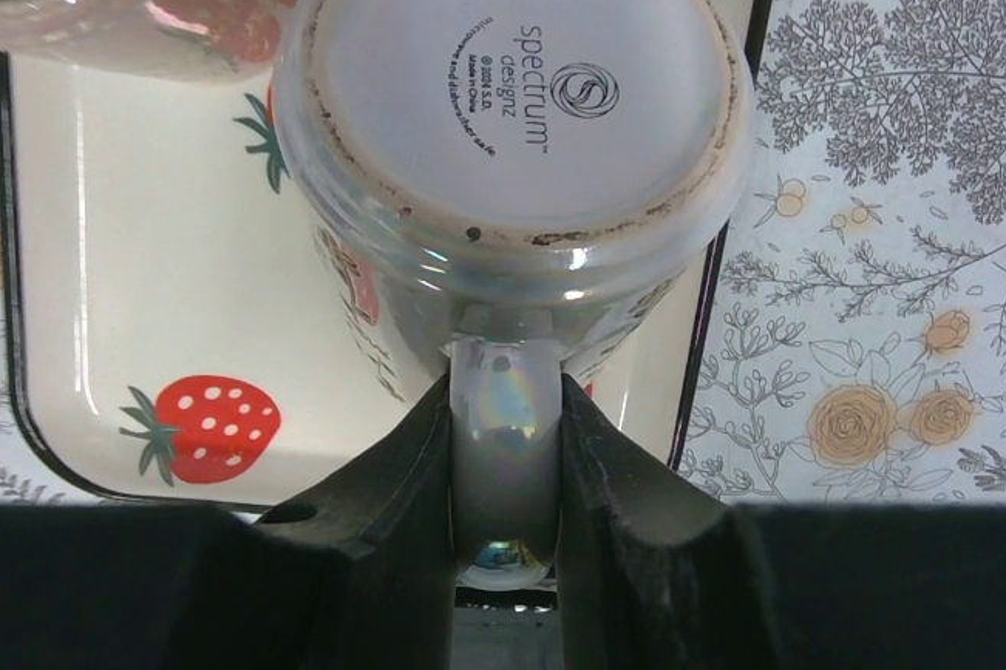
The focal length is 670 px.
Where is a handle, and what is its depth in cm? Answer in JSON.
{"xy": [506, 377], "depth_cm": 11.2}
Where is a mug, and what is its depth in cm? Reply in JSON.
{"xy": [515, 90], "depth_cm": 11.2}
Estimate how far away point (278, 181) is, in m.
0.26
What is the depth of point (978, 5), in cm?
25.2
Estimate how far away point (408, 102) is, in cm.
10.8
